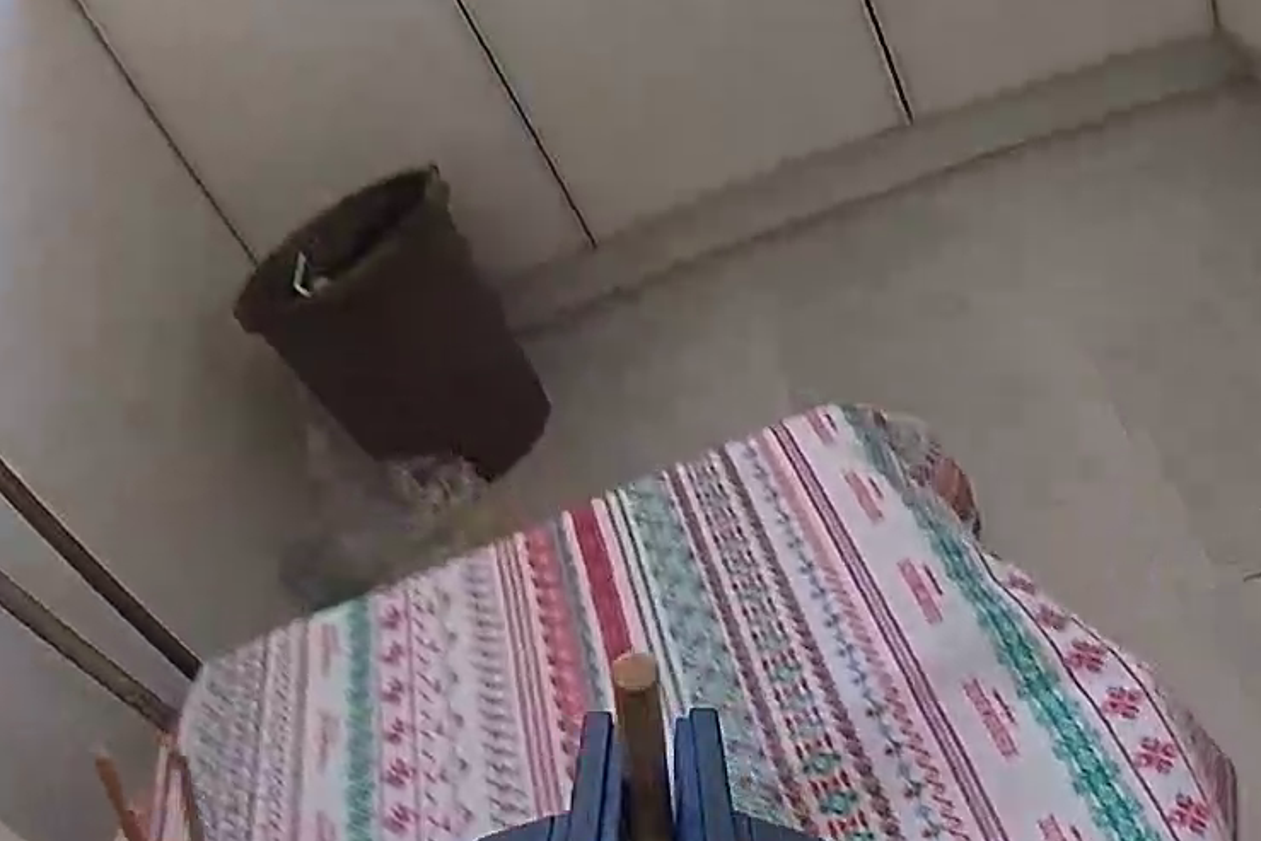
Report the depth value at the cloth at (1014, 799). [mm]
about 364 mm
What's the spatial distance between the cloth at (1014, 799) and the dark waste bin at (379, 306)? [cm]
about 78.4 cm
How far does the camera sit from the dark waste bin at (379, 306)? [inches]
about 38.4 in
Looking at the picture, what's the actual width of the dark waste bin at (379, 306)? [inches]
about 8.6 in
